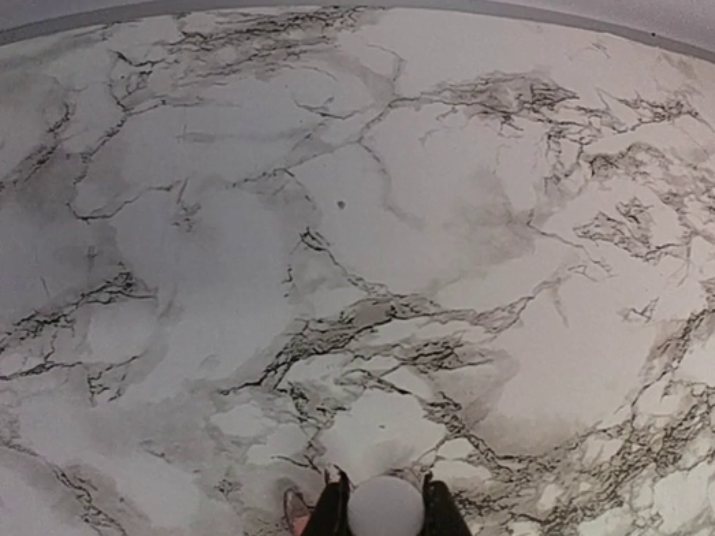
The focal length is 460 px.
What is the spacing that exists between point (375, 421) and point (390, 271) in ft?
0.230

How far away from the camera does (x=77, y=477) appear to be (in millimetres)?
168

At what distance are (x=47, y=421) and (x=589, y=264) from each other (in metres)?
0.291

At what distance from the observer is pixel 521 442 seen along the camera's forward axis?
0.682 feet

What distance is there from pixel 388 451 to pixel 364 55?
210 millimetres

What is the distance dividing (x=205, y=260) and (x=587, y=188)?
0.217 m

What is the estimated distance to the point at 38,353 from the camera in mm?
178

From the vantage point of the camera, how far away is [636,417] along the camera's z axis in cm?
22.2

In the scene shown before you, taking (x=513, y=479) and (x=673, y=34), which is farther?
(x=673, y=34)

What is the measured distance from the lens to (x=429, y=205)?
0.229 meters

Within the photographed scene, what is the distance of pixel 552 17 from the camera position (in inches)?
11.39

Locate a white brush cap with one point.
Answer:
(386,516)

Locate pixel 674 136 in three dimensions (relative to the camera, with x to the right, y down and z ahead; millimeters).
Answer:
(240, -100, 283)

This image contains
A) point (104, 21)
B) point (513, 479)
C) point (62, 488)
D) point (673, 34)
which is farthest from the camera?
point (673, 34)

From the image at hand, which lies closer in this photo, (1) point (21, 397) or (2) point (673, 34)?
(1) point (21, 397)

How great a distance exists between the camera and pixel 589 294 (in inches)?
9.23

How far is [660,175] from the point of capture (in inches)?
10.59

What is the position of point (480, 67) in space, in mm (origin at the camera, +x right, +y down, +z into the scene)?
(75, -123, 259)
